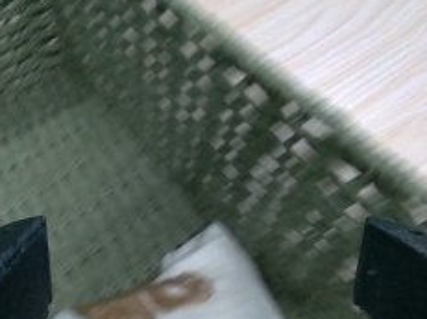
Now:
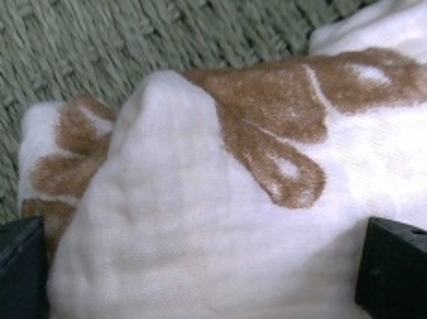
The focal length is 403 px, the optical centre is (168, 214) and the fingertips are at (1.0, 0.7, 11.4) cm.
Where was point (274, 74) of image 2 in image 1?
[124, 299]
